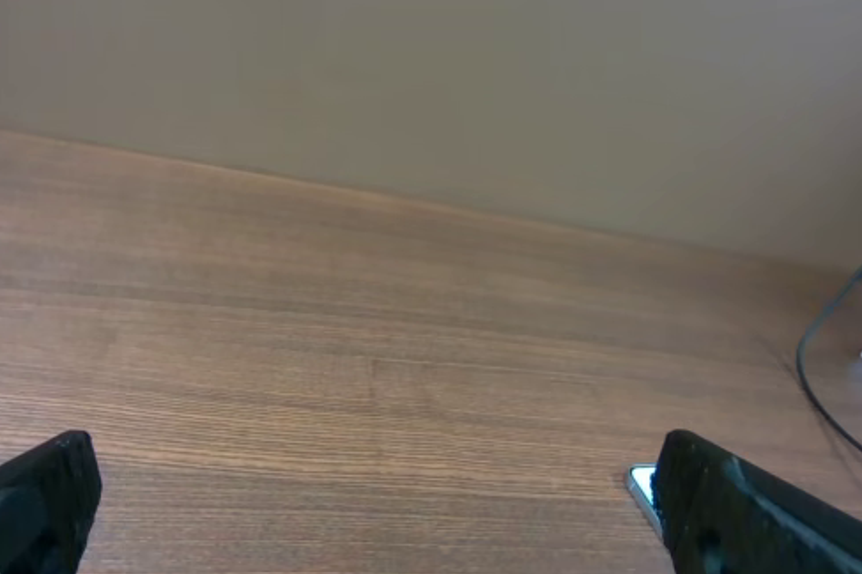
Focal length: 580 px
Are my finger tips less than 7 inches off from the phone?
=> no
